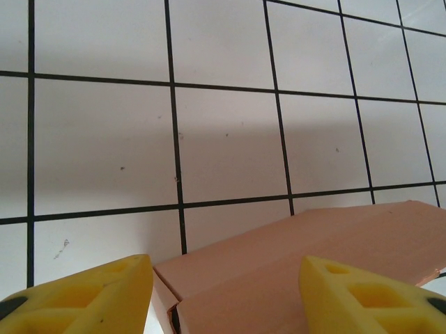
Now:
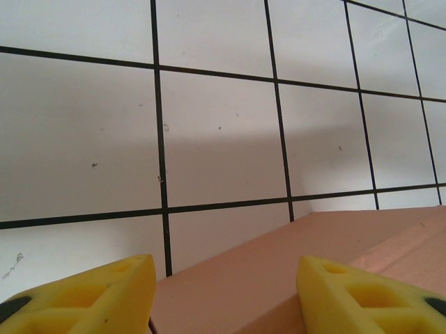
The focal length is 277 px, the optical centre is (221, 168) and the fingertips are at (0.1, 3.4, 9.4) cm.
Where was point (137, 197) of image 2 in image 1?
[158, 195]
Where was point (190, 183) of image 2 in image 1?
[202, 182]
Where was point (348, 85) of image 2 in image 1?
[345, 93]
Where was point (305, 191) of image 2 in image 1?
[305, 189]
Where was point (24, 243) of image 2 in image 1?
[69, 232]
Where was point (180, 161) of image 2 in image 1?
[193, 164]
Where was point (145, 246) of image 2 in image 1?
[164, 235]
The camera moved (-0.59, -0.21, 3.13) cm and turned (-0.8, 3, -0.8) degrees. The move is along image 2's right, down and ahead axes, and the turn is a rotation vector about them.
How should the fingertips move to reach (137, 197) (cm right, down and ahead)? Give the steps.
Same point in image 1: (158, 195)
Lens distortion: small
With the camera's turn undone = (158, 195) rotated by (0.8, -3, 0.8) degrees = (142, 190)
Shift in y = 190 - 197 = -7 px, too small to triangulate
Depth by eye ≈ 17.5 cm
Right of the camera = (x - centre x) × depth / focal length = (137 - 221) × 17.5 / 277 = -5.3 cm
Down from the camera = (y - centre y) × depth / focal length = (197 - 168) × 17.5 / 277 = 1.8 cm
From the fingertips = (right, down, depth) - fingertips = (-5.3, 1.8, 17.5) - (0.1, 3.4, 9.4) = (-5.4, -1.6, 8.1) cm
Would the fingertips close on that exact spot? no
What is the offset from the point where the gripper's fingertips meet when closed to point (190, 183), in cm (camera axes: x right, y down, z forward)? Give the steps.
Same point in image 1: (202, 182)
Lens distortion: small
With the camera's turn undone = (202, 182) rotated by (0.8, -3, 0.8) degrees = (187, 178)
Shift in y = 178 - 183 = -5 px, too small to triangulate
Depth by eye ≈ 19.0 cm
Right of the camera = (x - centre x) × depth / focal length = (190 - 221) × 19.0 / 277 = -2.1 cm
Down from the camera = (y - centre y) × depth / focal length = (183 - 168) × 19.0 / 277 = 1.0 cm
From the fingertips = (right, down, depth) - fingertips = (-2.1, 1.0, 19.0) - (0.1, 3.4, 9.4) = (-2.2, -2.4, 9.6) cm
Would the fingertips close on that exact spot? no
